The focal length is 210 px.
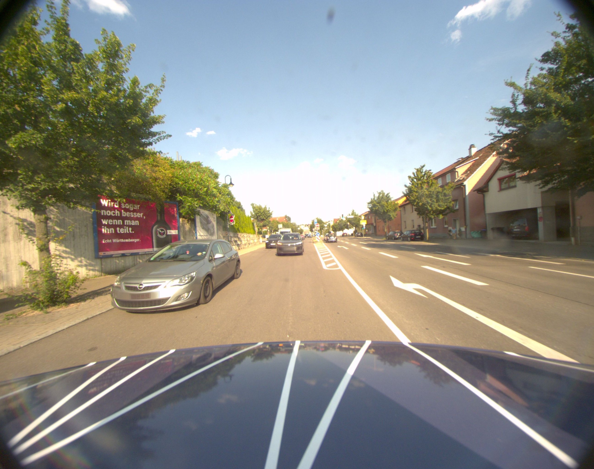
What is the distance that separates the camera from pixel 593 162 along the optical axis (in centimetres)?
811

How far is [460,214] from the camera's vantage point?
908 inches

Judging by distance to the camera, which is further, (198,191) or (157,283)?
(198,191)

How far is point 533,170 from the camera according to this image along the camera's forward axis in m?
9.47

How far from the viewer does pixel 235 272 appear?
744 cm

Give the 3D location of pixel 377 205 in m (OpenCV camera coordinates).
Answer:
(14.06, -5.47, 36.91)

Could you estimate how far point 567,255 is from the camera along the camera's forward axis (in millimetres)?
10887

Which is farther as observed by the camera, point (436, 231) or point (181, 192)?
point (436, 231)

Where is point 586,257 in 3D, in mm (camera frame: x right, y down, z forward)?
(14019, 1012, 10153)

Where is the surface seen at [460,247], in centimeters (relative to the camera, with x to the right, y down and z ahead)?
(1383, 92, 1782)

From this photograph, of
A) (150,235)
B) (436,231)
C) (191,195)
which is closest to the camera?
(150,235)

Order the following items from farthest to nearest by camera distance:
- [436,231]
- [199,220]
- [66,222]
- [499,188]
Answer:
1. [436,231]
2. [499,188]
3. [199,220]
4. [66,222]

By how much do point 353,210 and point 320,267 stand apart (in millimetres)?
61097

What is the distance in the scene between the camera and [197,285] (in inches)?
175

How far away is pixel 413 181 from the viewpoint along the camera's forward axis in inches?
953

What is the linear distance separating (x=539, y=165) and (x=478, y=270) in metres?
5.80

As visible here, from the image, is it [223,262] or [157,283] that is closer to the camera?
[157,283]

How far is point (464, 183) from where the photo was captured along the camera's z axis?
22.0m

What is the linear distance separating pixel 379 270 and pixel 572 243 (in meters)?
13.3

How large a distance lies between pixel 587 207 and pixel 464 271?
10660mm

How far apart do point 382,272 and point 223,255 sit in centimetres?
627

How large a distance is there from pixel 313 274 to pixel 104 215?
9.15 metres

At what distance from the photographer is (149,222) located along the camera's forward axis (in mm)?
10491
